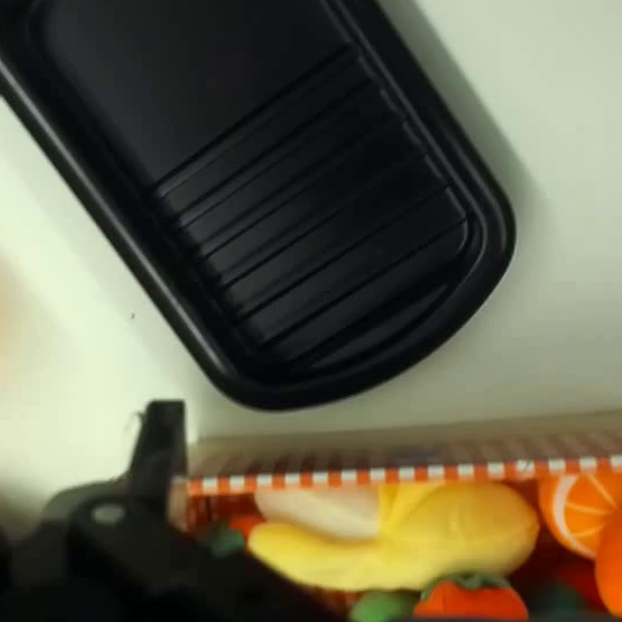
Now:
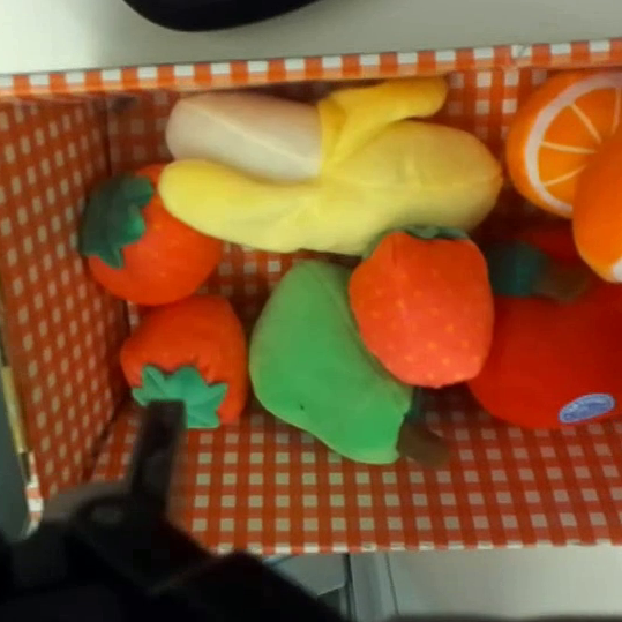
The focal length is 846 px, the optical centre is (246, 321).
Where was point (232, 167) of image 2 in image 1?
[308, 529]
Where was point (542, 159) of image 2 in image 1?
[568, 517]
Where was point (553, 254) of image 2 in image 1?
[586, 595]
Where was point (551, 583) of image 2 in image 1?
out of view
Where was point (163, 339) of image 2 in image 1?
out of view
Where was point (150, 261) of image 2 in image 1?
hidden
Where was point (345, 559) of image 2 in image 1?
out of view
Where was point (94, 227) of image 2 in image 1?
hidden
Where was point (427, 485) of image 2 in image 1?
out of view
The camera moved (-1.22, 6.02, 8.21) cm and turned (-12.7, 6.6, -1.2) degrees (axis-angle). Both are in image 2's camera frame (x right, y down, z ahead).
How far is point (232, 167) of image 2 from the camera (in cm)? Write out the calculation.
Match in image 1: (308, 529)
Lens distortion: small
Without the rotation = (308, 529) rotated by (12.7, -6.6, 1.2) degrees = (207, 337)
Shift in y = 337 - 167 = 170 px
Pixels from centre = 337 - 321 = 16 px
Depth = (focal length * move down - pixels from centre * move ahead) / shift = (846 * 6.02 - 16 * 8.21) / 170 = (5092.92 - 131.36) / 170 = 4961.56 / 170 = 29.2 cm
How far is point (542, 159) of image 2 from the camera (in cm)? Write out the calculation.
Match in image 1: (568, 517)
Lens distortion: small
Without the rotation = (568, 517) rotated by (12.7, -6.6, 1.2) degrees = (452, 328)
Shift in y = 328 - 159 = 169 px
Pixels from centre = 328 - 321 = 7 px
Depth = (focal length * move down - pixels from centre * move ahead) / shift = (846 * 6.02 - 7 * 8.21) / 169 = (5092.92 - 57.47) / 169 = 5035.45 / 169 = 29.8 cm
